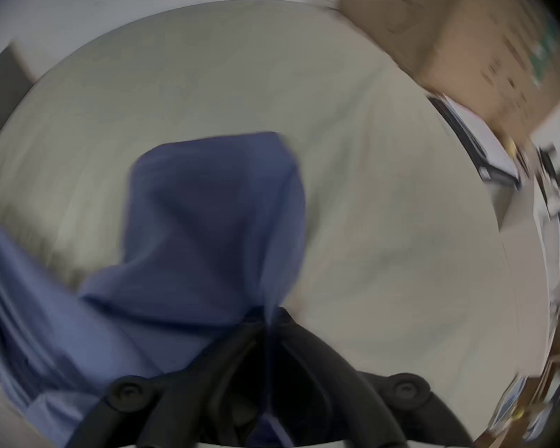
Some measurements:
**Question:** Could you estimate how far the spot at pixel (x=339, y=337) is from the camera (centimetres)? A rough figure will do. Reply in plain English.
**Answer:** The depth is 11 cm.

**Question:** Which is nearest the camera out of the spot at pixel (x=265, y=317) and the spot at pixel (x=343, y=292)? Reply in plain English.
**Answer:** It looks like the spot at pixel (x=265, y=317) is nearer.

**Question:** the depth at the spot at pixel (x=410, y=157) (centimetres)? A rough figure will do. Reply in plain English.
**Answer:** 16 cm from the camera.

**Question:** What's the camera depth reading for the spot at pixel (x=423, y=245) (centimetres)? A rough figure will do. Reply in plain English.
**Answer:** The camera is 13 cm from the spot at pixel (x=423, y=245).

